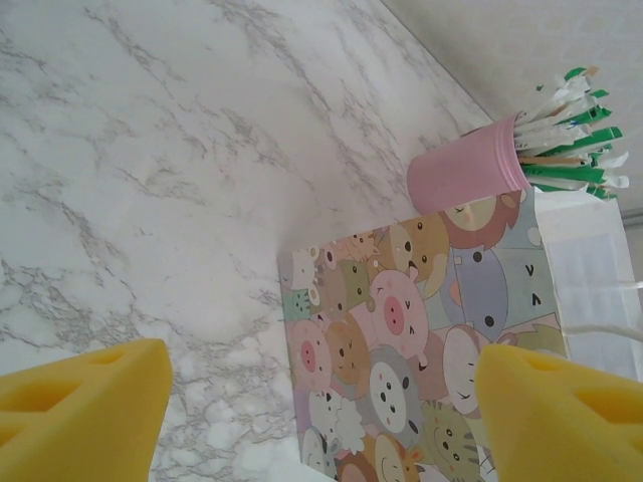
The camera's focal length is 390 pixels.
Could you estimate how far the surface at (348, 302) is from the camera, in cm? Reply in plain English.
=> The distance between the lens and the surface at (348, 302) is 32.3 centimeters.
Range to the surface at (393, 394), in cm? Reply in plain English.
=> In camera coordinates, the surface at (393, 394) has a depth of 28.2 centimeters.
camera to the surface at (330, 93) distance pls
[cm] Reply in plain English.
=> The z-distance from the camera to the surface at (330, 93) is 49.8 centimeters.
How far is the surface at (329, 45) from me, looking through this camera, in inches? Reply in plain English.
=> In camera coordinates, the surface at (329, 45) has a depth of 20.2 inches.
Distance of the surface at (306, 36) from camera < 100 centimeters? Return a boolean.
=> true
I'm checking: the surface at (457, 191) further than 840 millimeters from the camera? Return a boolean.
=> false
